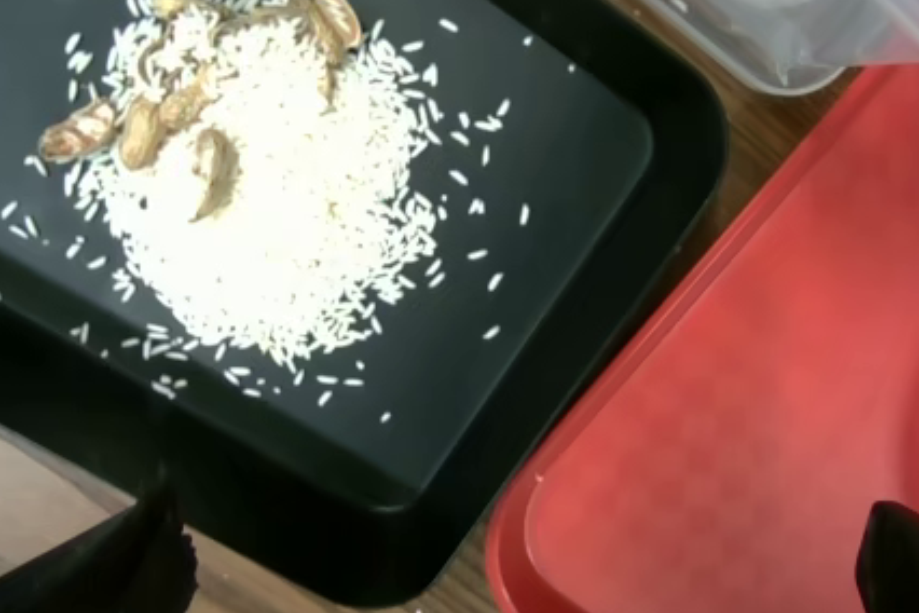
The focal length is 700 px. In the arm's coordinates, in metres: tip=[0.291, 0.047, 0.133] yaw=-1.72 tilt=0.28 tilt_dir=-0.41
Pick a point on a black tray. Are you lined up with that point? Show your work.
Black tray: pixel (344, 495)
Where the gripper would land: (492, 313)
Gap right in the picture ≈ -0.052 m
Gap up in the picture ≈ -0.064 m
Picture right, in the arm's axes = (cos(yaw), sin(yaw)) = (cos(-1.72), sin(-1.72)) = (-0.149, -0.989)
Picture up, in the arm's axes = (-sin(yaw), cos(yaw)) = (0.989, -0.149)
Move = gap right × picture right + gap up × picture up = -0.052 × (-0.149, -0.989) + (-0.064) × (0.989, -0.149) = (-0.056, 0.061) m
Target = tip + move = (0.291, 0.047) + (-0.056, 0.061) = (0.235, 0.108) m
Length of the move = √((-0.056)² + 0.061²) = 0.083 m
Lined up (within 0.02 m)? 0.083 ≥ 0.02, so no
